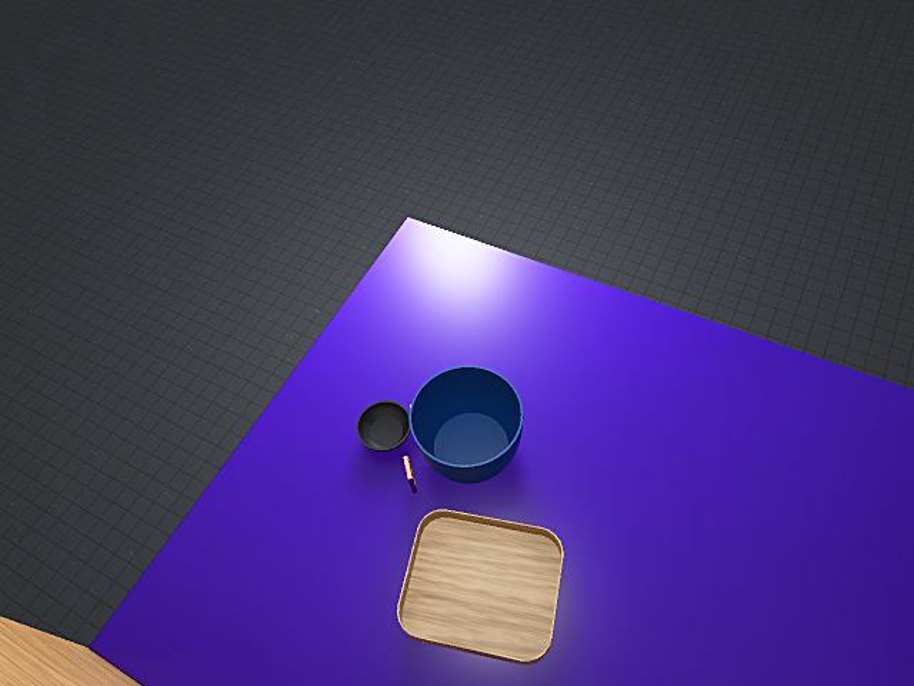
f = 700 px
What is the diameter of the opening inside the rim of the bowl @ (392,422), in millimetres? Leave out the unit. 82
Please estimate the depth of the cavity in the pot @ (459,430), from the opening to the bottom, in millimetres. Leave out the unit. 108
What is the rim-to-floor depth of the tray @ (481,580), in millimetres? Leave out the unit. 29
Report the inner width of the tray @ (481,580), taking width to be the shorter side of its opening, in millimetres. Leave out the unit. 174
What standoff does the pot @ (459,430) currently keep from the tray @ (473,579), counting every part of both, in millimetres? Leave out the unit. 42
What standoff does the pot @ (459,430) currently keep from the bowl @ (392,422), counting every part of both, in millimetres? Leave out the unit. 22
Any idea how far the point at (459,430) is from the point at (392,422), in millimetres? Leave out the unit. 110
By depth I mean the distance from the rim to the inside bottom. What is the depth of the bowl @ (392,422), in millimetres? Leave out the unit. 22
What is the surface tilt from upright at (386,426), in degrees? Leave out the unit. 90
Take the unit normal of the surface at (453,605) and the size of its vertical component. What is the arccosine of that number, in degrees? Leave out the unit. 0
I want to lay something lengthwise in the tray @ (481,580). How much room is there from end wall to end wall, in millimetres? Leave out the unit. 205
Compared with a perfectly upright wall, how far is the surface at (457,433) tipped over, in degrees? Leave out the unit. 90
